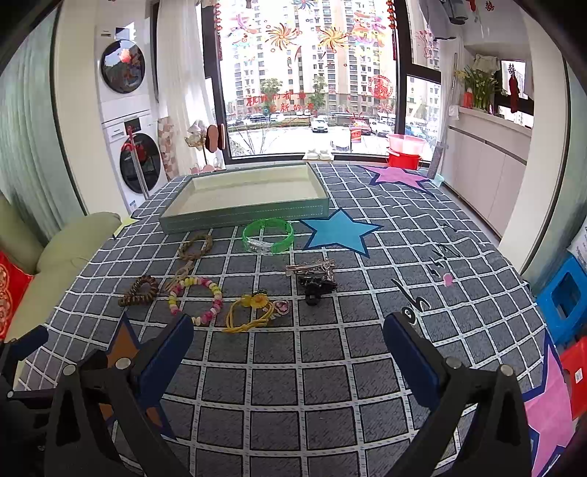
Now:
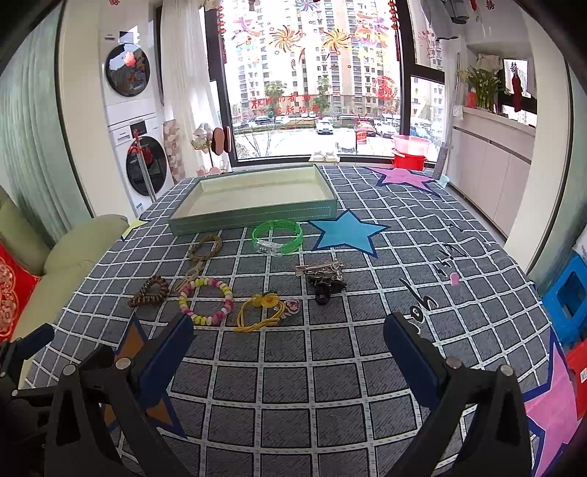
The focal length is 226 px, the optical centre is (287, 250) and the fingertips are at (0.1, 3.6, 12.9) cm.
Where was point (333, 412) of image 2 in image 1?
[323, 415]
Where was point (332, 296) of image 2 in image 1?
[322, 297]
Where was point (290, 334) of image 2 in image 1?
[280, 335]
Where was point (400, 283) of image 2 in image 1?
[392, 284]
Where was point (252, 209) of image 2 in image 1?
[244, 207]
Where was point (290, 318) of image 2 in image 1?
[279, 319]
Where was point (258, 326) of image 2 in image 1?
[247, 326]
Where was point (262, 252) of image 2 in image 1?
[252, 251]
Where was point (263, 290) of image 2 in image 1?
[252, 290]
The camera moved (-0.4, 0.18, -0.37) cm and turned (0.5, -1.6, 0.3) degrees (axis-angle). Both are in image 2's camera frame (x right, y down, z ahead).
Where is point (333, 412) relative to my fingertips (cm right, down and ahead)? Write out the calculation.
Match in image 1: (323, 415)
Lens distortion: too large to triangulate
Depth ≈ 14.0 cm
Right of the camera ≈ 3.6 cm
Down from the camera ≈ 12.6 cm
Offset = (right, down, depth) - fingertips = (3.6, 12.6, 14.0) - (0.1, 3.6, 12.9) = (3.5, 9.0, 1.1) cm
Is that point where the fingertips would close? no
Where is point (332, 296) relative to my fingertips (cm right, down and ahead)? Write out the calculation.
Match in image 1: (322, 297)
Lens distortion: small
Corrected for the turn = (322, 297) rotated by (-0.5, 1.6, -0.3) degrees = (329, 299)
Disparity in x = 329 - 332 = -3 px, too small to triangulate
Depth ≈ 23.6 cm
Right of the camera ≈ 4.8 cm
Down from the camera ≈ 5.0 cm
Offset = (right, down, depth) - fingertips = (4.8, 5.0, 23.6) - (0.1, 3.6, 12.9) = (4.7, 1.4, 10.7) cm
Is that point where the fingertips would close? no
